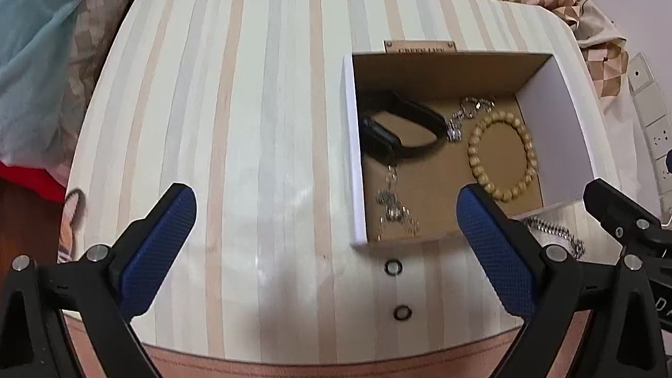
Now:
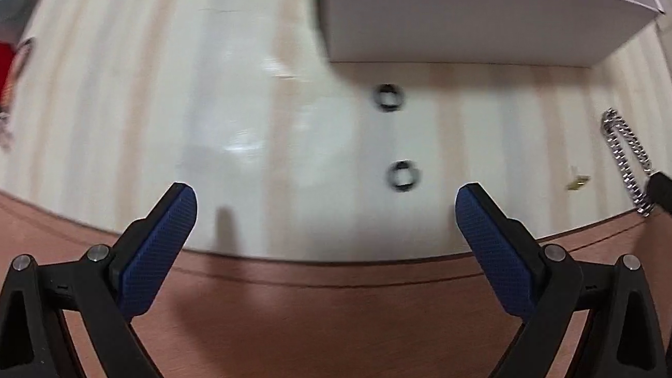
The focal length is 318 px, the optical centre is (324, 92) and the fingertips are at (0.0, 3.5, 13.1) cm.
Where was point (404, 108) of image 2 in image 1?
[403, 272]
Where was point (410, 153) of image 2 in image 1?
[406, 300]
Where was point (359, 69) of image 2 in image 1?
[373, 249]
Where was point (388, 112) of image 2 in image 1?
[392, 276]
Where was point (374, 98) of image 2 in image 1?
[383, 268]
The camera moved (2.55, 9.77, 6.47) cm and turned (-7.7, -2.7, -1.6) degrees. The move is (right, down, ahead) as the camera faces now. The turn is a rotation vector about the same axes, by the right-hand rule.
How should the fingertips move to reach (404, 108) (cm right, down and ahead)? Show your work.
Match in image 1: (403, 272)
Lens distortion: too large to triangulate
Estimated depth ≈ 14.9 cm
Right of the camera = (x - centre x) * depth / focal length = (404 - 324) * 14.9 / 318 = 3.7 cm
Down from the camera = (y - centre y) * depth / focal length = (108 - 92) * 14.9 / 318 = 0.7 cm
Offset = (right, down, depth) - fingertips = (3.7, 0.7, 14.9) - (0.0, 3.5, 13.1) = (3.7, -2.8, 1.8) cm
Between the fingers? no
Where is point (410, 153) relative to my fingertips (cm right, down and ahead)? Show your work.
Match in image 1: (406, 300)
Lens distortion: too large to triangulate
Estimated depth ≈ 14.1 cm
Right of the camera ≈ 4.0 cm
Down from the camera ≈ 2.8 cm
Offset = (right, down, depth) - fingertips = (4.0, 2.8, 14.1) - (0.0, 3.5, 13.1) = (4.0, -0.7, 1.0) cm
Between the fingers? maybe
